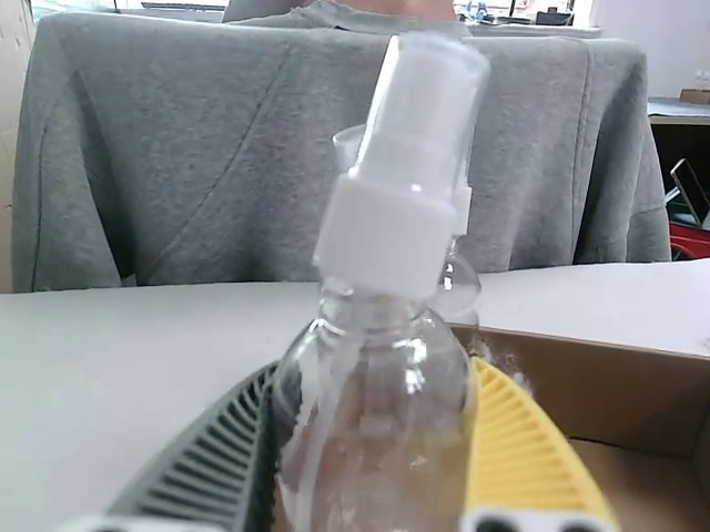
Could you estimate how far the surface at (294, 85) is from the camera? About 0.35 m.
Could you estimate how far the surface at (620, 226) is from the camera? About 0.45 m.
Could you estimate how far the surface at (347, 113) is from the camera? About 0.37 m.
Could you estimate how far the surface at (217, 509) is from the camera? About 0.08 m.
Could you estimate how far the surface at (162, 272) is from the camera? About 0.41 m.
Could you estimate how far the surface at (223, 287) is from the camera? About 0.40 m.
